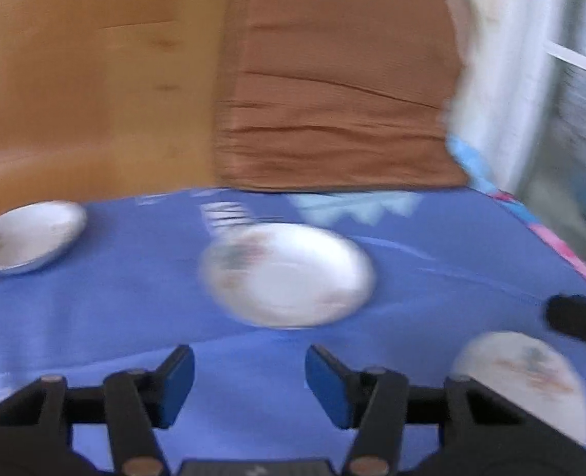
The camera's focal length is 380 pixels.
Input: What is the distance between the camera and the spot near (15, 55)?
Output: 0.307m.
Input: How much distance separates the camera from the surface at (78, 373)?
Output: 0.200m.
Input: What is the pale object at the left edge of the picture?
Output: It is a white plate or shallow dish.
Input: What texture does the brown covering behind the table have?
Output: Creased, with horizontal folds
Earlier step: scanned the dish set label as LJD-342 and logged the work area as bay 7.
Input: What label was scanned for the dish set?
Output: The dish set label was scanned as LJD-342.
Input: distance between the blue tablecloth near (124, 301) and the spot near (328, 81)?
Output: 0.360m.
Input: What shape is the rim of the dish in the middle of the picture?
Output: Its rim is round, looking like an oval from this angle.
